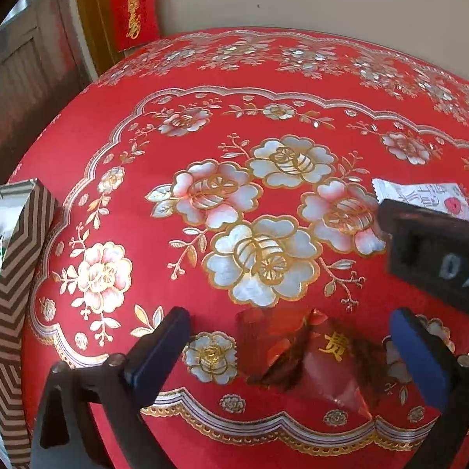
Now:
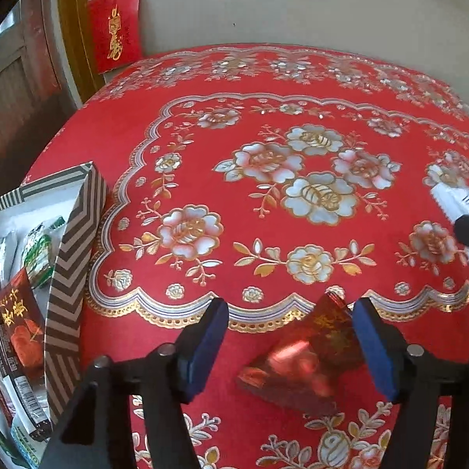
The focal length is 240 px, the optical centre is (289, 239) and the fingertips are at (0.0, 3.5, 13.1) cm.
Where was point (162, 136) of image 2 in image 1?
[121, 141]
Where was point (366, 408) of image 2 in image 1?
out of view
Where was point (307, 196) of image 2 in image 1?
[241, 255]
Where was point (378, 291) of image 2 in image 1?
[296, 415]
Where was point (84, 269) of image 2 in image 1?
[27, 288]
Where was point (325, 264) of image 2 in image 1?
[230, 364]
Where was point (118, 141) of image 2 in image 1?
[87, 142]
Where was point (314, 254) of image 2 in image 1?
[220, 347]
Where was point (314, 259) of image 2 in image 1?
[219, 354]
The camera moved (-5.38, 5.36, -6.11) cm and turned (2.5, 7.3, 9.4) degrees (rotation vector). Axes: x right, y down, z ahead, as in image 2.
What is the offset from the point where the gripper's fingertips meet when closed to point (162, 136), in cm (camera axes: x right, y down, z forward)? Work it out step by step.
Match in image 1: (121, 141)
Lens distortion: too large to triangulate
Depth: about 21.1 cm
Right of the camera: about -13.4 cm
Down from the camera: about -10.9 cm
Offset = (right, down, depth) - fingertips = (-13.4, -10.9, 21.1) - (0.0, 3.5, 13.1) = (-13.4, -14.4, 8.0) cm
Between the fingers? no
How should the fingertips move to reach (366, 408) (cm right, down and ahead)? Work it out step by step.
Match in image 1: out of view, so can't triangulate
Depth: about 11.2 cm
Right of the camera: about 4.6 cm
Down from the camera: about 10.1 cm
Offset = (right, down, depth) - fingertips = (4.6, 10.1, 11.2) - (0.0, 3.5, 13.1) = (4.6, 6.6, -1.9) cm
Between the fingers? no
